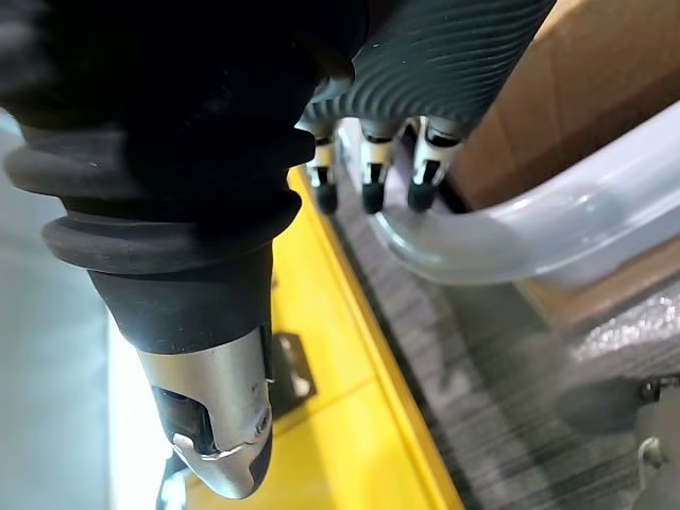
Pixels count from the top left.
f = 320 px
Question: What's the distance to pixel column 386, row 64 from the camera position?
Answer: 0.076 metres

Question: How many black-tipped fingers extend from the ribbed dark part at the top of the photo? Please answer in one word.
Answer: Three

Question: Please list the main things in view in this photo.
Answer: Robot fingers, a yellow surface, a pale translucent curved object, brown panels and a grey surface.

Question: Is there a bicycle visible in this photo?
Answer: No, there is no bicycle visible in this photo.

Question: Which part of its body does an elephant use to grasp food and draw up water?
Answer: Its trunk

